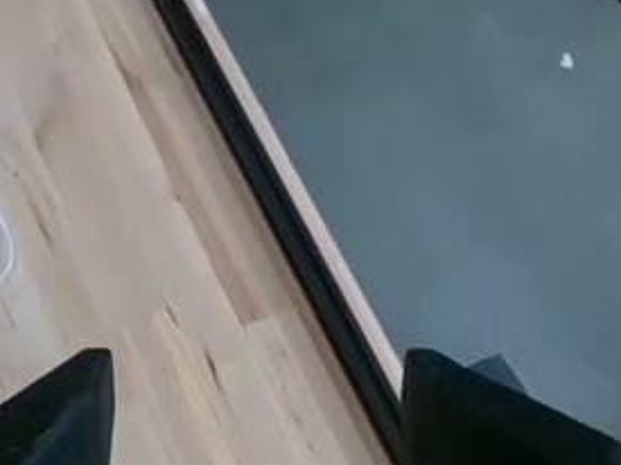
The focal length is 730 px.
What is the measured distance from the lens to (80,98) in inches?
22.95

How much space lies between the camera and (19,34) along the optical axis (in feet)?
1.95

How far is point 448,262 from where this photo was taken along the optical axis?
5.137 ft

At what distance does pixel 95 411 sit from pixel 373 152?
156.6 cm

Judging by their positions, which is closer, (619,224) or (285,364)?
(285,364)

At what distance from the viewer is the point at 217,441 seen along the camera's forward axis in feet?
1.64

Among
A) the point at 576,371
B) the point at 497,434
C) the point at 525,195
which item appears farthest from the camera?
the point at 525,195

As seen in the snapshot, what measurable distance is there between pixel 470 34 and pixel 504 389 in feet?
6.09

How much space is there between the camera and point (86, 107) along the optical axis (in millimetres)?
581

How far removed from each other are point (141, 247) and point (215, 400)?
129 millimetres

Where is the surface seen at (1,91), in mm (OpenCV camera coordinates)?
(-252, -116, 567)

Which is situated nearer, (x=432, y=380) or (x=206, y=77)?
(x=432, y=380)

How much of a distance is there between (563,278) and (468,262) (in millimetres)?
207

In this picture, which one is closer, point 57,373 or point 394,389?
point 57,373

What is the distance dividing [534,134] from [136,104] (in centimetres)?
134.2

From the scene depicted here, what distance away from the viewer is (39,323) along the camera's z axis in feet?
1.64

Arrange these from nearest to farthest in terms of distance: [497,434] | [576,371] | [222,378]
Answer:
[497,434]
[222,378]
[576,371]

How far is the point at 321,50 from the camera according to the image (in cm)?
171.6

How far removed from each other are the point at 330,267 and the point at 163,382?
153 mm

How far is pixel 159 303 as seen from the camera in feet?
1.74

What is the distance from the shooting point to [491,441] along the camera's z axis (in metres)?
0.08

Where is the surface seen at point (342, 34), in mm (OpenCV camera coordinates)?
(66, -461, 1750)

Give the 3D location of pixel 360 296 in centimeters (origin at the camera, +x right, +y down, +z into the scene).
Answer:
(3.5, 4.9, 56.7)
